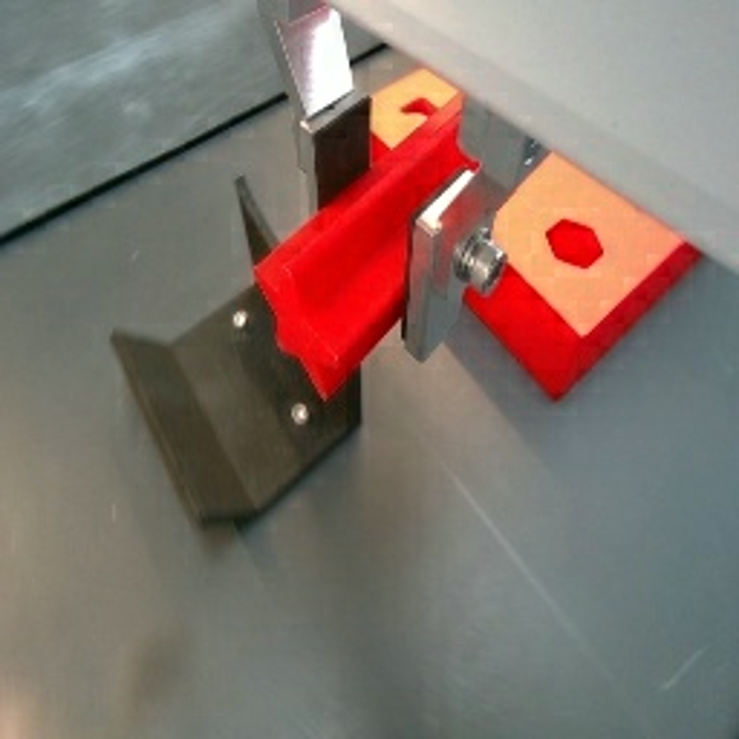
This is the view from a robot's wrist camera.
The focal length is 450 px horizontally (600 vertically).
distance from camera to pixel [290, 41] ... 5.3 inches
pixel [394, 627] distance from lens ... 9.1 inches
proximity winner pixel [731, 301] vs pixel [27, 598] ... pixel [27, 598]
measured distance pixel [394, 627] to pixel [290, 41] ... 7.9 inches
